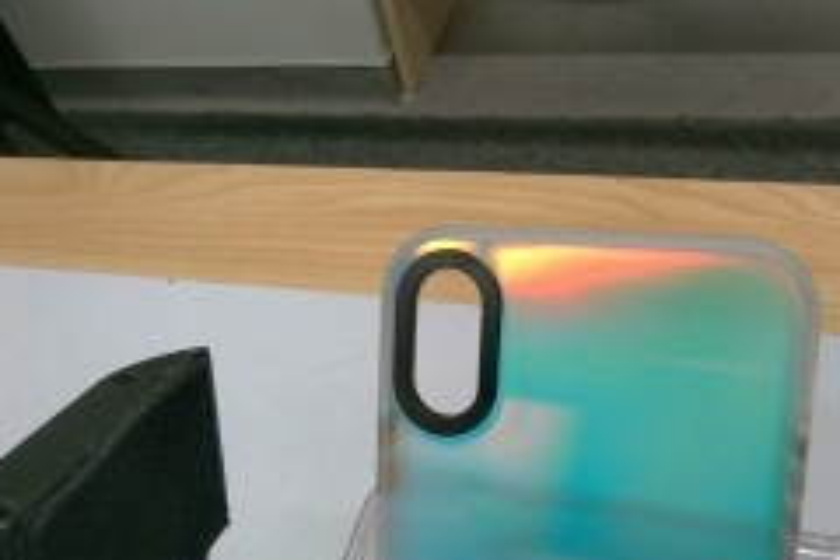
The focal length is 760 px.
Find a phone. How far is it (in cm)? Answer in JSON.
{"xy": [589, 491], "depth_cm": 12.9}
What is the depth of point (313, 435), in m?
0.250
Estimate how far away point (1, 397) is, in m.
0.281
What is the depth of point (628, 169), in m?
1.269
